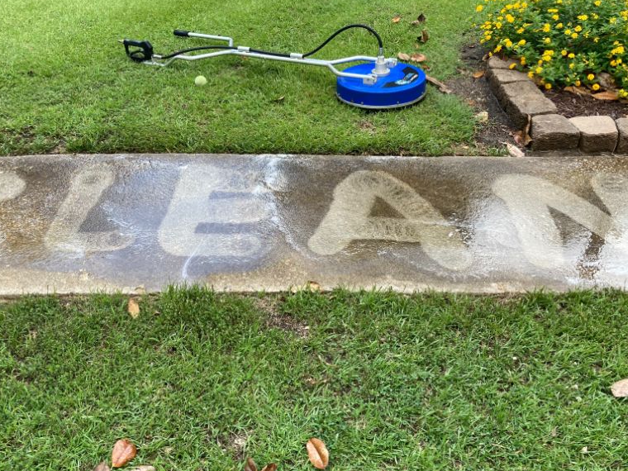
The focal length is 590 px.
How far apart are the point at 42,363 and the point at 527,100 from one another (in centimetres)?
310

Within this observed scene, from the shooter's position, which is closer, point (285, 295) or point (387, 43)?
point (285, 295)

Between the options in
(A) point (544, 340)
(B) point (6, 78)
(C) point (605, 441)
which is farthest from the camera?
(B) point (6, 78)

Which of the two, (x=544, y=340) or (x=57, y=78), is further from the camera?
(x=57, y=78)

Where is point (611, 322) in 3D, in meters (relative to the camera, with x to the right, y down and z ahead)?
(1.13, 0.33, 2.30)

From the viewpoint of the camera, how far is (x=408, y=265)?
2.58 metres

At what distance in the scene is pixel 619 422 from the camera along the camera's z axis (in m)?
1.95

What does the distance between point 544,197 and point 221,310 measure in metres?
1.76

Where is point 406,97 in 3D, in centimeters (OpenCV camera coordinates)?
(59, -88, 382)

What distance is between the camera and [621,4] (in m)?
4.09

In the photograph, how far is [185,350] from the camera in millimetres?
2165

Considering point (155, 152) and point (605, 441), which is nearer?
point (605, 441)

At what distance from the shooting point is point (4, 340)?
2188mm

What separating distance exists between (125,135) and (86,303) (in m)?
1.46

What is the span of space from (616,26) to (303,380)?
10.7 feet

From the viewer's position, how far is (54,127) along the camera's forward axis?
11.8 feet

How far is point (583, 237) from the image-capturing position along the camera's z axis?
2773mm

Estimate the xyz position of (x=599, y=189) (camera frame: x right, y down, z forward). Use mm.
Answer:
(1460, -234, 3113)

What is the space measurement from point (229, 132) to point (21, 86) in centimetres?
171

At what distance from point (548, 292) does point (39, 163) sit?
272 centimetres

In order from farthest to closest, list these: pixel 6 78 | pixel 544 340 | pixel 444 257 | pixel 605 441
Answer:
pixel 6 78 > pixel 444 257 > pixel 544 340 > pixel 605 441

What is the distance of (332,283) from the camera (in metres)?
2.47

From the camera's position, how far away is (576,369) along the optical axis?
6.95 feet
